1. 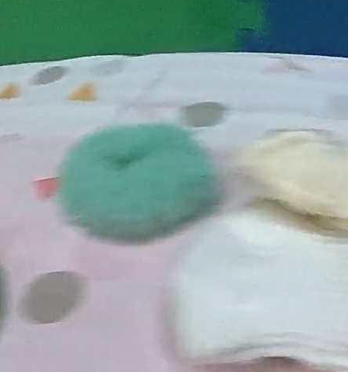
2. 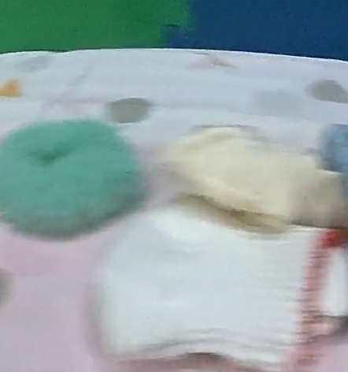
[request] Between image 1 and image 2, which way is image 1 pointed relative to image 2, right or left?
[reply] left
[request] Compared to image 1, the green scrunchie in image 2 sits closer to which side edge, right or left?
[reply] left
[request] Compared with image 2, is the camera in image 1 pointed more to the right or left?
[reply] left
